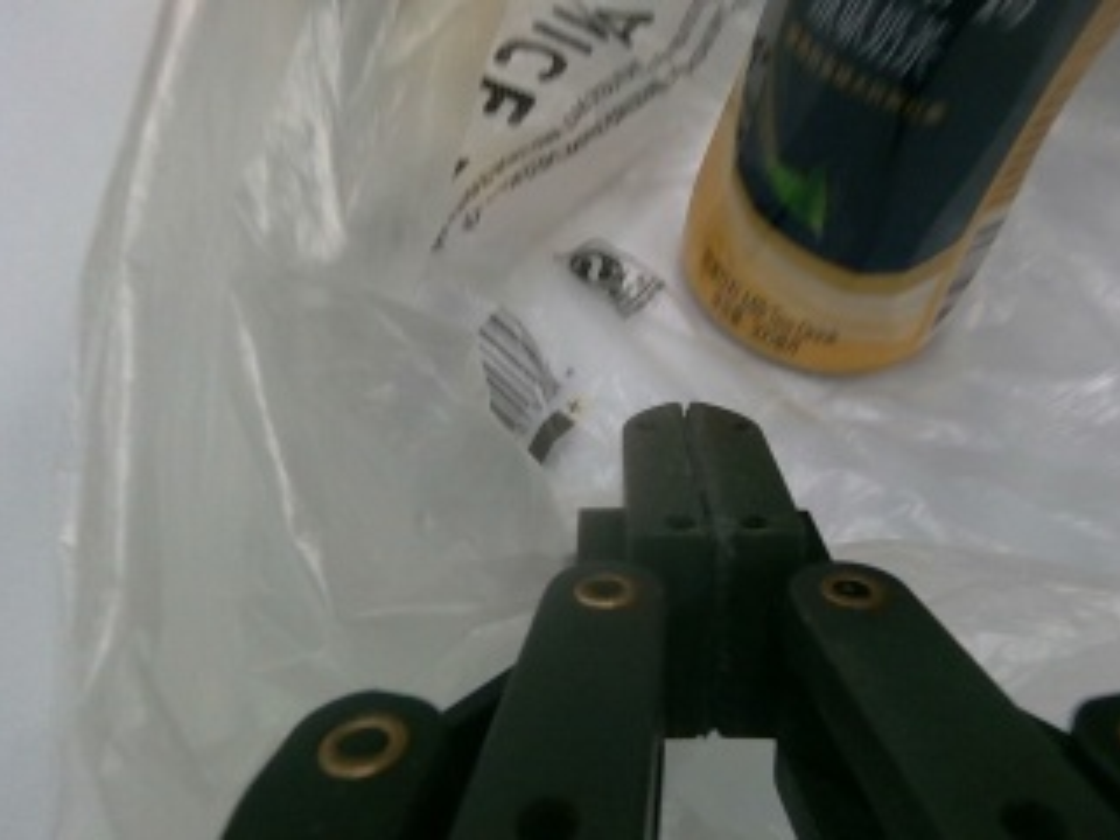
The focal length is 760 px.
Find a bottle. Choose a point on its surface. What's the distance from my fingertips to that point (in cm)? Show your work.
Where the fingertips would meet: pixel (677, 470), depth ≈ 11.4 cm
Bottle: pixel (887, 173), depth ≈ 12.3 cm
Ahead = object depth - fingertip depth = 12.3 - 11.4 = 0.9 cm
Right of the fingertips ≈ 3.5 cm
Down from the fingertips ≈ -4.8 cm
Straight-line distance = √(ahead² + right² + down²) = √(0.9² + 3.5² + (-4.8)²) = 6.0 cm
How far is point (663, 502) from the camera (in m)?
0.084
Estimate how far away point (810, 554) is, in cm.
8.2
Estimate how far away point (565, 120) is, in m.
0.179
